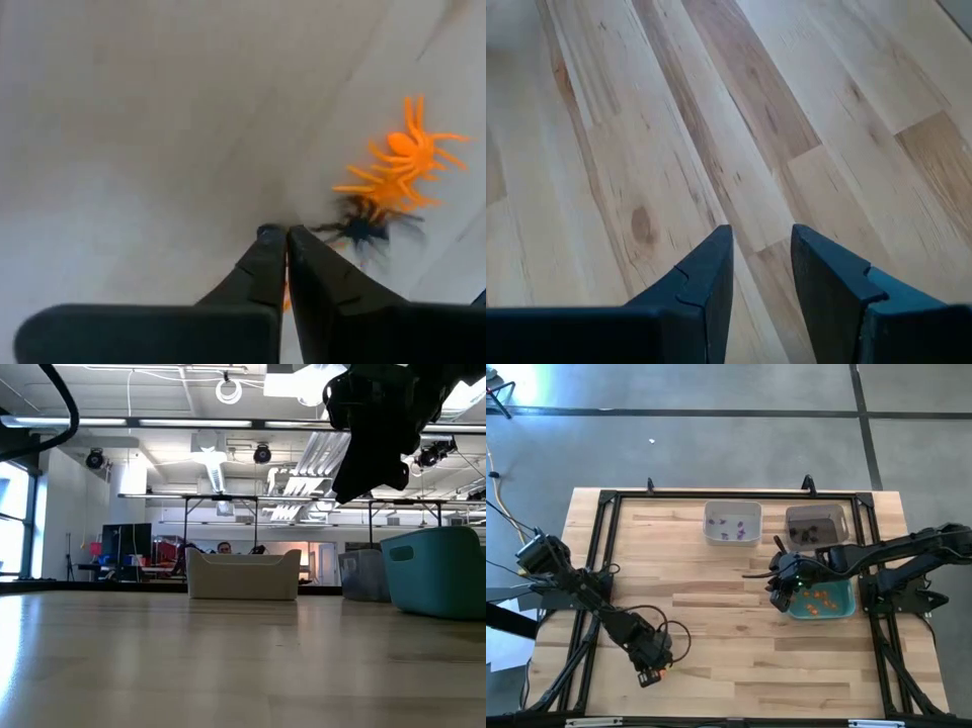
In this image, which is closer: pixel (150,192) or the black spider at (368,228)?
pixel (150,192)
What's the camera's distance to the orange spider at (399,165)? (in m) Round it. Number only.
0.10
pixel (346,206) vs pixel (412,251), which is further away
pixel (412,251)
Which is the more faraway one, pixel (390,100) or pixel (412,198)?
pixel (412,198)
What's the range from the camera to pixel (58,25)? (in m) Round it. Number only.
0.06
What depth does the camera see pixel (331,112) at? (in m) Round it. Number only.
0.09
